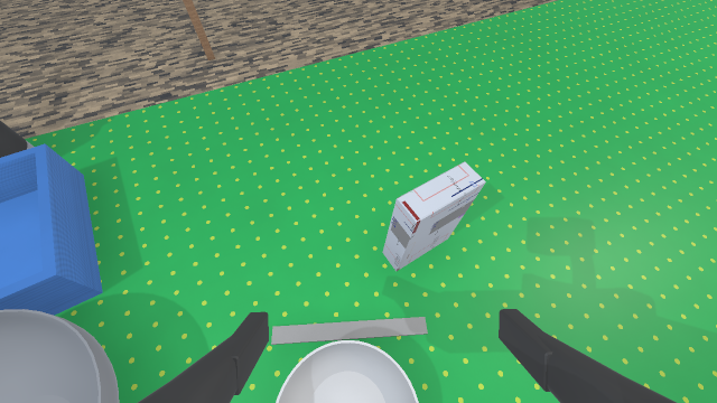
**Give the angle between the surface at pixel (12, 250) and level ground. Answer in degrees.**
0 deg

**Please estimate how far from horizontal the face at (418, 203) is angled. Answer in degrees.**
0 deg

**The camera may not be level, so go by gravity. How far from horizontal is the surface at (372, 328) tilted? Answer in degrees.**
0 deg

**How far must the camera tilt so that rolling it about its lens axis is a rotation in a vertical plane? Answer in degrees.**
58 deg

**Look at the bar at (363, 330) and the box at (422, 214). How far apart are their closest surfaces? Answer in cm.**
3.8 cm

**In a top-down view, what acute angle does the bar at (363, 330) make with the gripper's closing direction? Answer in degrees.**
3 deg

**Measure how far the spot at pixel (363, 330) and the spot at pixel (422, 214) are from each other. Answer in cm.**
10.7 cm

